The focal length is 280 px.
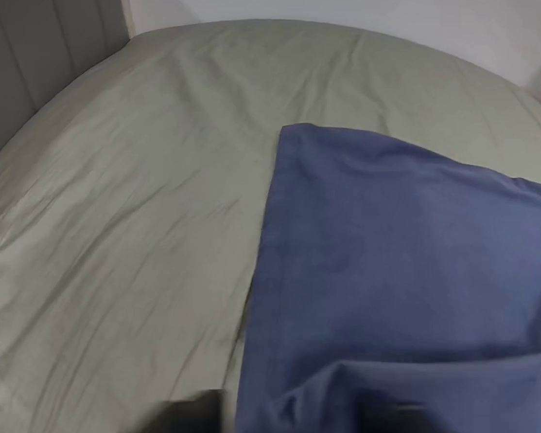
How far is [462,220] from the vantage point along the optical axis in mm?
218

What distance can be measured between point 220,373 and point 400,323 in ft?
0.40

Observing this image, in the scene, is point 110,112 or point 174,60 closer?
point 110,112

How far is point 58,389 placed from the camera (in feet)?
0.42

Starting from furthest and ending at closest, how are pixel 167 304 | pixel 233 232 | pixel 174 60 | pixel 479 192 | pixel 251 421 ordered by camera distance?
pixel 174 60 > pixel 479 192 > pixel 233 232 > pixel 167 304 > pixel 251 421

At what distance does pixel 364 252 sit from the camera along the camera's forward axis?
0.19 meters

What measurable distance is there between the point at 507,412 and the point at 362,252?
16.8 cm

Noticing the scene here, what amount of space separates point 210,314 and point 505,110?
69.2 centimetres

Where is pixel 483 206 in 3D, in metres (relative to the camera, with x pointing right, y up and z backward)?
(0.219, 0.023, -0.233)

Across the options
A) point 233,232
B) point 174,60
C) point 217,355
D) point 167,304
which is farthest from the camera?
point 174,60

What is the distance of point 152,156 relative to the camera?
0.27m

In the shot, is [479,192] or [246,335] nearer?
[246,335]

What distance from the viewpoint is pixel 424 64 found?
0.54m

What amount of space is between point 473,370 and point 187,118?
369 mm

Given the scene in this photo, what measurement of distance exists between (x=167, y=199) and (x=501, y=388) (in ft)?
1.00

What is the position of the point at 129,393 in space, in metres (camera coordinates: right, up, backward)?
(-0.090, -0.103, -0.131)

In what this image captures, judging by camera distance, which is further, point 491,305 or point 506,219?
point 506,219

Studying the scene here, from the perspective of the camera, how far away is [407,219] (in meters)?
0.22

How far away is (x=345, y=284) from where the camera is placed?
0.18 m

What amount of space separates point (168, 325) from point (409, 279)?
6.71 inches

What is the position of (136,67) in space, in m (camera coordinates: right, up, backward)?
(-0.267, 0.314, -0.482)

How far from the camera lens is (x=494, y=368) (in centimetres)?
13.1

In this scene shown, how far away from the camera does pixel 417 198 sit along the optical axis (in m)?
0.23
